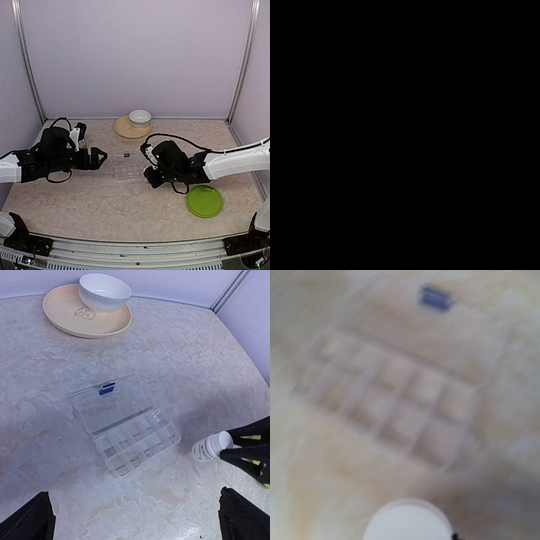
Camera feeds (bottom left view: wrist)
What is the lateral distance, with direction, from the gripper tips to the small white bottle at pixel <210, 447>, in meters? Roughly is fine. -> 0.10 m to the right.
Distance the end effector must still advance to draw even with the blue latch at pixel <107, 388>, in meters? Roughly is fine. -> About 0.23 m.
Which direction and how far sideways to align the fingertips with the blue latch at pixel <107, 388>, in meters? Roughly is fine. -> 0.04 m to the left.
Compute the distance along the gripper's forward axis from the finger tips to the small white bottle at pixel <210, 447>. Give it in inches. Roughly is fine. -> About 6 in.
